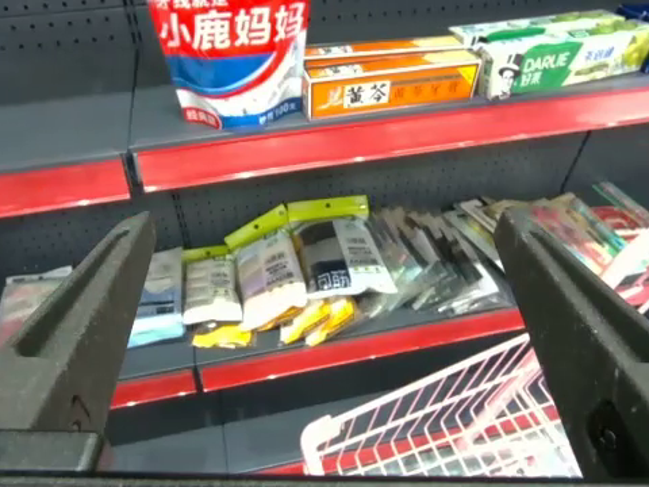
> How far back from the lens is point 450,107 in metres? Digits only.
0.488
> Can you tell if point 482,209 is closer to the camera than point 161,153?
No
> Point 423,121 to point 450,107, how far in metres? Digits only.
0.033
> In this picture, how far from the camera is point 160,443 in metres? Digits only.
0.994
> Point 298,191 is it farther from camera than point 137,126?
Yes
> Depth of point 423,121 from the viewer in metres? Digits only.
0.484
